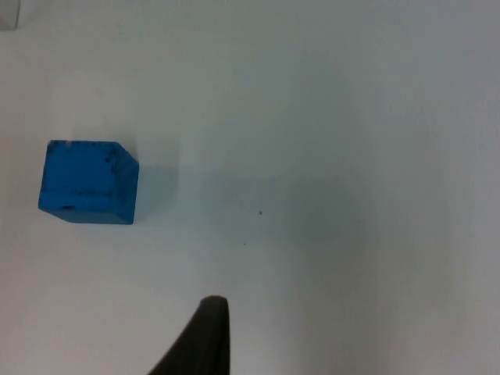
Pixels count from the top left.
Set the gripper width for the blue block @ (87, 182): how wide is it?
2.7 in.
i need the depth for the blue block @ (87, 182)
12.8 in.
